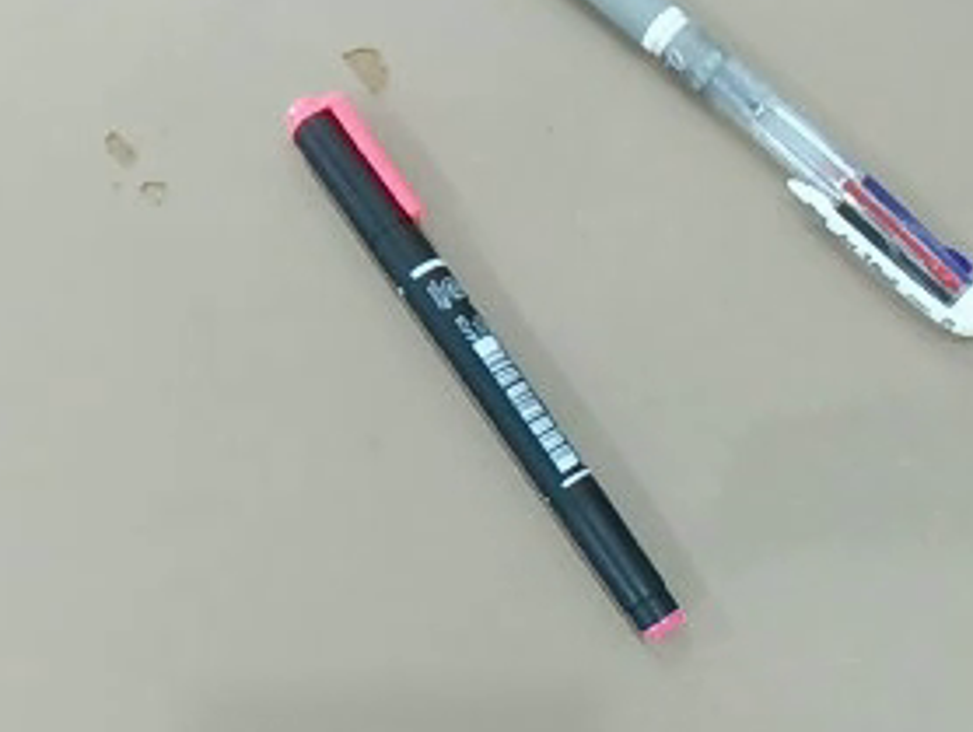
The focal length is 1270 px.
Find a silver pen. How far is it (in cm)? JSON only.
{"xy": [925, 271], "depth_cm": 23.6}
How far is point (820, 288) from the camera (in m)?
0.245
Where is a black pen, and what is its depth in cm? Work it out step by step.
Pixel: (327, 131)
Opposite edges: (307, 99), (670, 631)
Apparent span = √((670 − 307)² + (631 − 99)²) = 644 px
Actual span ≈ 13.2 cm
Depth = focal length × actual span / apparent span = 1270 × 13.2 / 644 = 26.0 cm
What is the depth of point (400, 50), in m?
0.265
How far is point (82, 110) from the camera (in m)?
0.275
